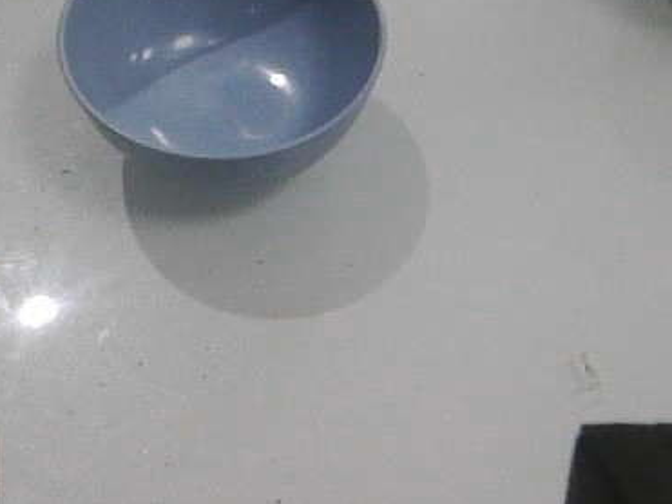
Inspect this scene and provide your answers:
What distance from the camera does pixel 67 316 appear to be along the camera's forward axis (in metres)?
0.358

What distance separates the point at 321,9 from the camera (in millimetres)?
408

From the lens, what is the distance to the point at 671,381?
0.357m

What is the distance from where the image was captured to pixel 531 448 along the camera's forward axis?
339mm

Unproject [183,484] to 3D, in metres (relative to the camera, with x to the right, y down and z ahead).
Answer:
(-0.056, 0.086, 0.324)

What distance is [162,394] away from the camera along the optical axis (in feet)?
1.123

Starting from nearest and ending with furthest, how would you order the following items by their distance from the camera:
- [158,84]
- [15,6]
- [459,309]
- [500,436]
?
[500,436] < [459,309] < [158,84] < [15,6]

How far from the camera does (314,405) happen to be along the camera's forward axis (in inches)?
13.54

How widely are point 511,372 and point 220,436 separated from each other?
11.8 centimetres

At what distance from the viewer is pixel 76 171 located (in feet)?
1.300

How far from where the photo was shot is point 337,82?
0.398 m

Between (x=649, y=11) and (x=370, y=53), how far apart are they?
0.176 m

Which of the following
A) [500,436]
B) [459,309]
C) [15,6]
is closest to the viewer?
[500,436]

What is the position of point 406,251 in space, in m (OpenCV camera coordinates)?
(0.030, 0.000, 0.382)

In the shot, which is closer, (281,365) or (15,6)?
(281,365)

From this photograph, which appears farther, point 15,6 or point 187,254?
point 15,6

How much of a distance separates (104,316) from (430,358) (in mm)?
133

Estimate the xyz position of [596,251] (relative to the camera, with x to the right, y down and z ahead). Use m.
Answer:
(0.111, 0.000, 0.386)

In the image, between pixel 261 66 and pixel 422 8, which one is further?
pixel 422 8

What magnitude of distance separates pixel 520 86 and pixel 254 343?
0.186 m

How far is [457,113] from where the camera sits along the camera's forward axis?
424mm

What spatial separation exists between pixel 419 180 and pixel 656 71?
0.137m

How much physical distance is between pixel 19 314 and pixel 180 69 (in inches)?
5.59
